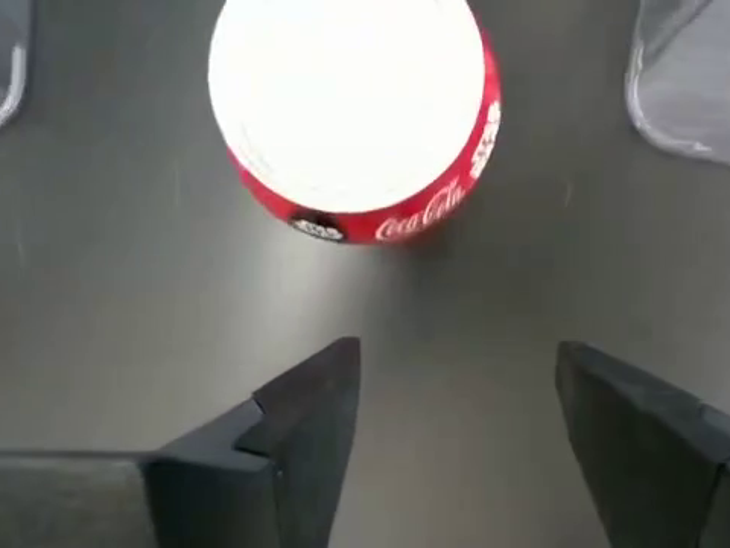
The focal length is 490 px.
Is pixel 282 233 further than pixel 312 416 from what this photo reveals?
Yes

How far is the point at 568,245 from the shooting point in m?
0.214

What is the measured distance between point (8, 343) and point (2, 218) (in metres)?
0.058

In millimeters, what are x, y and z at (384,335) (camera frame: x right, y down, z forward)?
(9, 28, 225)

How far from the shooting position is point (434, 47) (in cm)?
9.2

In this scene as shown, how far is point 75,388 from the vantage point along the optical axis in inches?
9.57

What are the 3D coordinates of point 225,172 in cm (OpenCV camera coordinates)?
(-6.2, -4.6, 23.0)

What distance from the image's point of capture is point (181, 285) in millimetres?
235

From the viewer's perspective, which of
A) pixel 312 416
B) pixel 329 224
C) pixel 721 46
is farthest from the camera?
pixel 721 46

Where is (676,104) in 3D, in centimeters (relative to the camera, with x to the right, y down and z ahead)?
(13.8, -7.5, 20.5)

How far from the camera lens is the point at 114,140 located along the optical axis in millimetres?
235

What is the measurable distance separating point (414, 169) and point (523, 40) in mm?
158

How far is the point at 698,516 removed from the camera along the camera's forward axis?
0.058 m

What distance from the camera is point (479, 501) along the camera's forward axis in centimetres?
22.3

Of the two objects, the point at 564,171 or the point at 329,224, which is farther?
the point at 564,171

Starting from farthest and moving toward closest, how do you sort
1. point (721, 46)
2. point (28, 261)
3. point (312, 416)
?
point (28, 261)
point (721, 46)
point (312, 416)

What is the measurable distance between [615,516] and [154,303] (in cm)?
21.2

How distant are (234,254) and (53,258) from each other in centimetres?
8.5

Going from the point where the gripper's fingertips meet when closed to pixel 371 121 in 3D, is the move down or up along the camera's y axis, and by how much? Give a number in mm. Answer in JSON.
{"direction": "up", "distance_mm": 49}

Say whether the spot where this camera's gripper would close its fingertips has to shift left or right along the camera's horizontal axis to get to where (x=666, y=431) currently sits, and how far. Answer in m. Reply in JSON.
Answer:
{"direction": "right", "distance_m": 0.021}

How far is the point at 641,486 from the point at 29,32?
0.292 meters

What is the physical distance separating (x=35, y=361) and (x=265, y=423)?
0.225m

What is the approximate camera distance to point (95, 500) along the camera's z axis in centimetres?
3.7

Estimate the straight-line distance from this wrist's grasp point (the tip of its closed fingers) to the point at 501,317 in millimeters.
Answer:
118

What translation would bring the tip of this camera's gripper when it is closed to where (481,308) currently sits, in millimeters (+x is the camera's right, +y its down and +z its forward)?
(32, -5, 111)

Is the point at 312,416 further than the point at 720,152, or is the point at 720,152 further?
the point at 720,152

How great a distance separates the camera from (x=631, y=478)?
0.073m
